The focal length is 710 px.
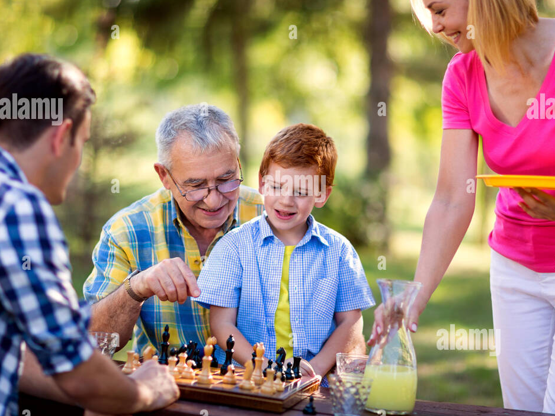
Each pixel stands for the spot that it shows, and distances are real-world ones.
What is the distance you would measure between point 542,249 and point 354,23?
1321 centimetres

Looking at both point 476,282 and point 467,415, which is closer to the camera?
point 467,415

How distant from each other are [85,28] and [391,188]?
249 inches

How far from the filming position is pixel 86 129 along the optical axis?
211 cm

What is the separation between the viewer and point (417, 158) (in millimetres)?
46643

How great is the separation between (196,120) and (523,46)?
1.40 meters

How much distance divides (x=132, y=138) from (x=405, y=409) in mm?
8538

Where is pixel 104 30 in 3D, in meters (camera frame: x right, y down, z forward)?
(-2.89, -2.97, 11.94)

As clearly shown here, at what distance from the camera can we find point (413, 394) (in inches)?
87.4

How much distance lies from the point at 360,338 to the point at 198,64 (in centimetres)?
1230

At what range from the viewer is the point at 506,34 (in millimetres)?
2647

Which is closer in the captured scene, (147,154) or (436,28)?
(436,28)

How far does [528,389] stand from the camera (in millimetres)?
2858

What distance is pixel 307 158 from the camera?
297 cm

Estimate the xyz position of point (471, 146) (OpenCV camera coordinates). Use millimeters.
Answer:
(815, -259, 2967)

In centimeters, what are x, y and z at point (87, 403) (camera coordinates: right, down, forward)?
(-52, 54, 195)

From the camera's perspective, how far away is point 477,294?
33.7ft

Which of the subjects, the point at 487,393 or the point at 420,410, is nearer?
the point at 420,410

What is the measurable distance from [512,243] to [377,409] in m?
1.04

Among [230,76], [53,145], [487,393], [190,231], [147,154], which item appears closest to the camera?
[53,145]

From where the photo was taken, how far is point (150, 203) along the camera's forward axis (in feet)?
11.0

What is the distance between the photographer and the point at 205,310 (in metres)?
3.31

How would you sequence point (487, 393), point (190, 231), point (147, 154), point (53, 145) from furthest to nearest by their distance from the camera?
point (147, 154), point (487, 393), point (190, 231), point (53, 145)
